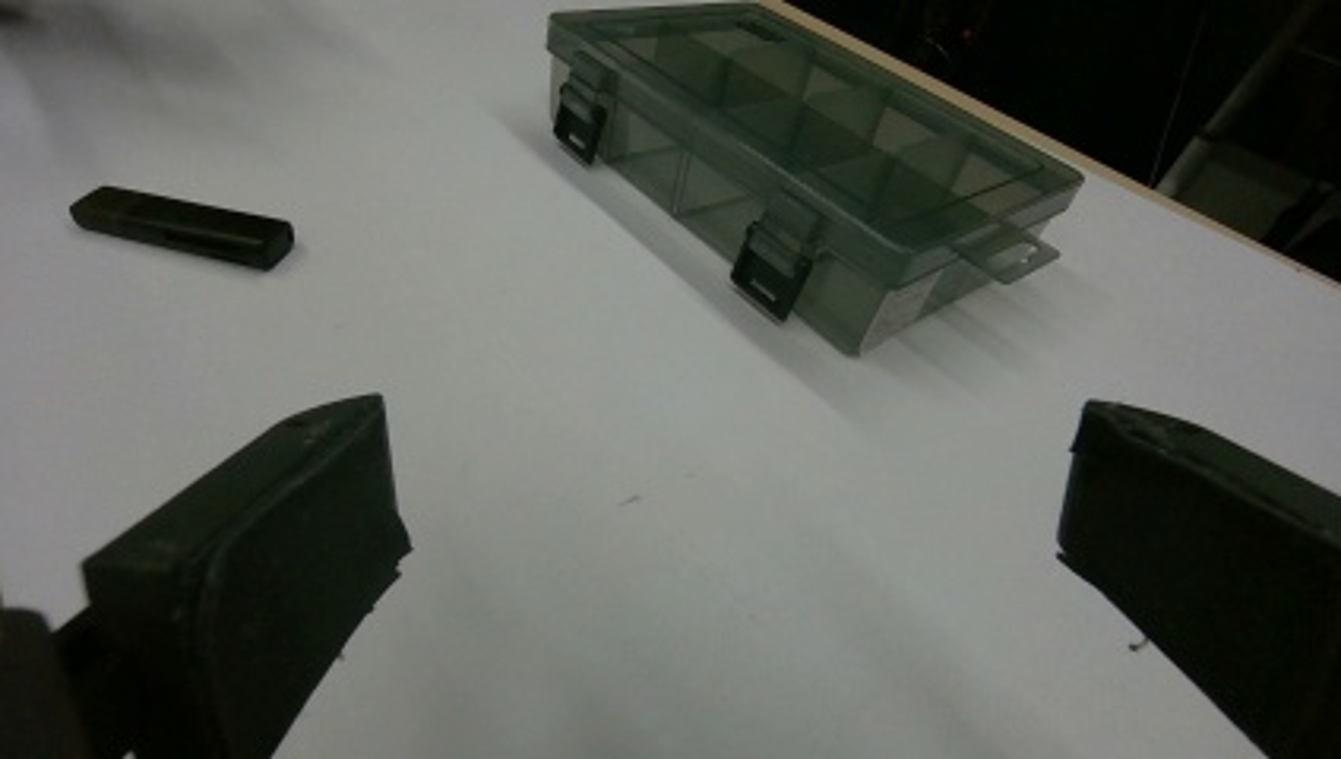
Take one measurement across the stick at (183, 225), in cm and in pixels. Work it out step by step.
Actual span ≈ 6.4 cm
Edges: (78, 201), (288, 249)
Span in pixels = √((288 - 78)² + (249 - 201)²) = 215 px
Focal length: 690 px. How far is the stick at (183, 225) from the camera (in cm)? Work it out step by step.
Distance from the camera = focal length × actual span / span in pixels = 690 × 6.4 / 215 = 20.5 cm
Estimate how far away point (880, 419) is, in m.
0.220
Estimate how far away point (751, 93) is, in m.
0.306
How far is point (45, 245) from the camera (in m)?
0.205
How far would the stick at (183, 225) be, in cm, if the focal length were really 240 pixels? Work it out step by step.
Distance from the camera = focal length × actual span / span in pixels = 240 × 6.4 / 215 = 7.1 cm
